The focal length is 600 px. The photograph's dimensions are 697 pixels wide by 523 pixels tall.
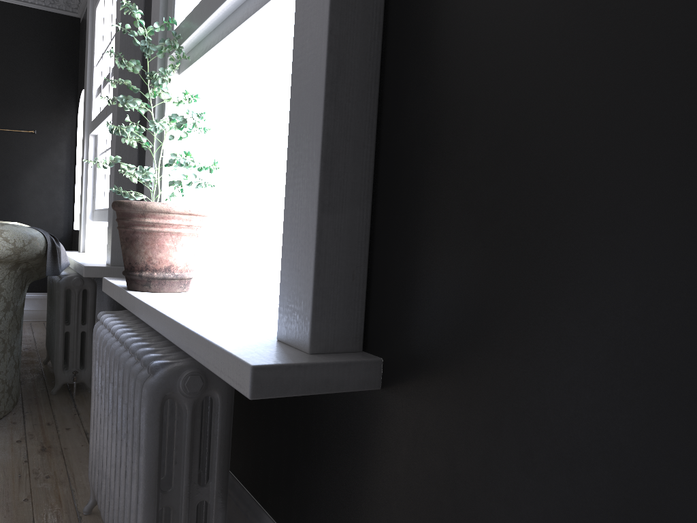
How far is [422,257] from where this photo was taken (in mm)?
1177

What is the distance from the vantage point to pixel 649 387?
2.49 ft

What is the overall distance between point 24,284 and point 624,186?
3.74 m

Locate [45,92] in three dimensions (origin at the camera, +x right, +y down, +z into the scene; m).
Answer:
(-3.45, -2.06, 6.86)

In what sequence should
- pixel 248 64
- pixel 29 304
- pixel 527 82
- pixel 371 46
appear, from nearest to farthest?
pixel 527 82, pixel 371 46, pixel 248 64, pixel 29 304

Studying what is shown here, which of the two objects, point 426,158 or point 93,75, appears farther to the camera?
point 93,75

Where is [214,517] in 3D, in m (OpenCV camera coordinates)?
(-0.37, 0.67, 1.65)

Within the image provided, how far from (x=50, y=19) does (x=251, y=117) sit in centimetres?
530

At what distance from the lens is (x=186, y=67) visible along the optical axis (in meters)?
2.56

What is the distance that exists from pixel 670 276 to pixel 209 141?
2428 millimetres

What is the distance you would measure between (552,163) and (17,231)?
311 centimetres

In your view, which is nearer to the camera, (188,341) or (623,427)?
(623,427)

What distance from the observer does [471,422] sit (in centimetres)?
104

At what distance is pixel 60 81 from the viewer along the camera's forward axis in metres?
6.93

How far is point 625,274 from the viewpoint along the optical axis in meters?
0.79

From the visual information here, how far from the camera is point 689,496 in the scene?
71 cm

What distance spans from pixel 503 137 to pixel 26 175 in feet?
23.2

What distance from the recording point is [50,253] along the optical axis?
3.53 metres

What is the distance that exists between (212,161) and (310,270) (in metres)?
1.74

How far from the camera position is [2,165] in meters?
6.71

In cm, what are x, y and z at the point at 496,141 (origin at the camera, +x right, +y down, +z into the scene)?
(25, -22, 101)

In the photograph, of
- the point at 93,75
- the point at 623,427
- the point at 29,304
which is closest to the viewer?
the point at 623,427

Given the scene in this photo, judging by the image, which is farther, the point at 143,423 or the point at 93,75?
the point at 93,75
